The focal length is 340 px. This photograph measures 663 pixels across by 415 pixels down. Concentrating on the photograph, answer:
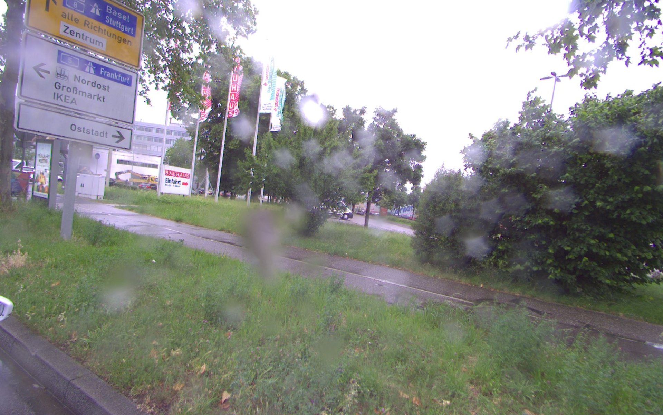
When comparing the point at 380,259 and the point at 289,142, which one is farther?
the point at 289,142

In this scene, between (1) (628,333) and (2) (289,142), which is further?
(2) (289,142)

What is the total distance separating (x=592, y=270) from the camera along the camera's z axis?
23.7 feet

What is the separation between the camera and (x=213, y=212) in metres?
16.9

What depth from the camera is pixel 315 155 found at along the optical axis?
11.4 metres

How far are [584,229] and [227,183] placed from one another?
4918cm

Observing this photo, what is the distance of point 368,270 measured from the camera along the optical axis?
8.78 metres

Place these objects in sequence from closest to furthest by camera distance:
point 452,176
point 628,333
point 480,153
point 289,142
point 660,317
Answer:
1. point 628,333
2. point 660,317
3. point 480,153
4. point 452,176
5. point 289,142

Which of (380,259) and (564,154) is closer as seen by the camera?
(564,154)

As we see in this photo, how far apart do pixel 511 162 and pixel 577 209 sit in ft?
5.80

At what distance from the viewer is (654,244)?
7940mm

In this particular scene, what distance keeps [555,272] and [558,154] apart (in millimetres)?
2563

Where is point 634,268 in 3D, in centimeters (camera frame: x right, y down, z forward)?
(686, 114, 775)

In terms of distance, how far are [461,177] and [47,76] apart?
381 inches

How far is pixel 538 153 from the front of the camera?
26.2ft

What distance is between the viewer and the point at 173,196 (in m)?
23.2

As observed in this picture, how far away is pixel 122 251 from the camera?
20.6 ft

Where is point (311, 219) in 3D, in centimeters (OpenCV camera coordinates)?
(-84, 9, 1364)

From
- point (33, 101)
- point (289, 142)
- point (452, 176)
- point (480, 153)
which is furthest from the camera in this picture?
point (289, 142)

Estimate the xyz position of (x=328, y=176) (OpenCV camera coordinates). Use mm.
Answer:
(-204, -1599, 14183)

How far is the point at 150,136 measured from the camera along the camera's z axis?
7.62 m

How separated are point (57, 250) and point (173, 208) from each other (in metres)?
12.3

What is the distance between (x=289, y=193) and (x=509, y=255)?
8.01 metres
